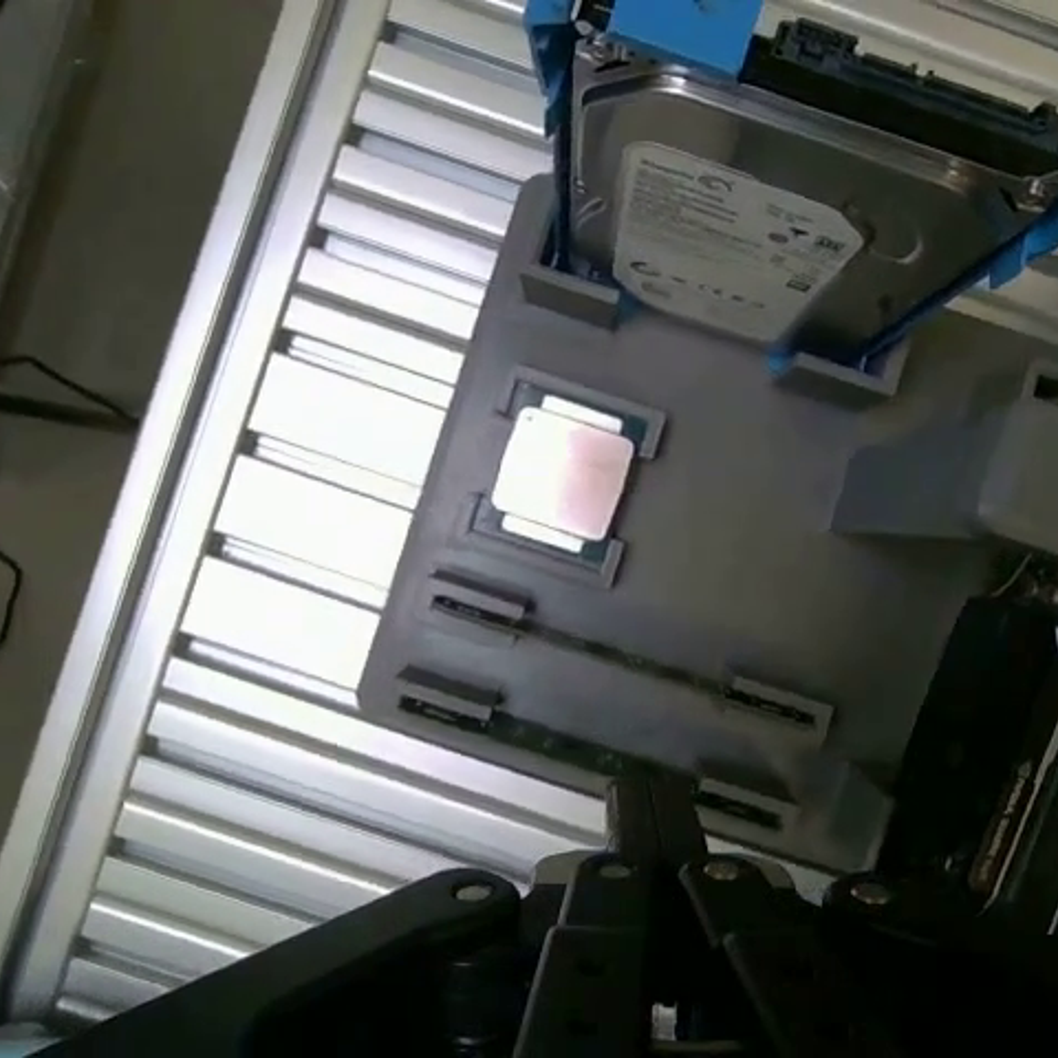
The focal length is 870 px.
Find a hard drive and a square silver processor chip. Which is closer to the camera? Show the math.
Hard drive: pixel (792, 203), depth ≈ 19.7 cm
Square silver processor chip: pixel (563, 479), depth ≈ 30.0 cm
Depths: 19.7 < 30.0
Closer: hard drive
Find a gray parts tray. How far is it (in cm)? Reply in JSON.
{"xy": [724, 640], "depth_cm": 31.4}
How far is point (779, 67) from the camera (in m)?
0.164
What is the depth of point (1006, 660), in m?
0.258
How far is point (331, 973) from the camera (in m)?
0.084
